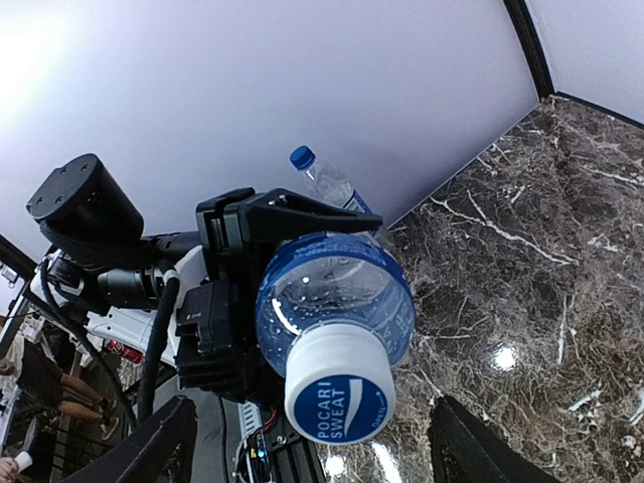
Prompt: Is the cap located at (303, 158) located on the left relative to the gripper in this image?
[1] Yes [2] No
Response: 1

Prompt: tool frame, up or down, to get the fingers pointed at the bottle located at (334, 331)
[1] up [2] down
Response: 1

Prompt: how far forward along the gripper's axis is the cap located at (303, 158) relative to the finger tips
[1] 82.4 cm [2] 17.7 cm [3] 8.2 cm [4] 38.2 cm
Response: 4

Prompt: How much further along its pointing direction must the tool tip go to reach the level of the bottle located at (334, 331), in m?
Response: 0.013 m

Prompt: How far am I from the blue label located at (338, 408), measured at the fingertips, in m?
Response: 0.015 m

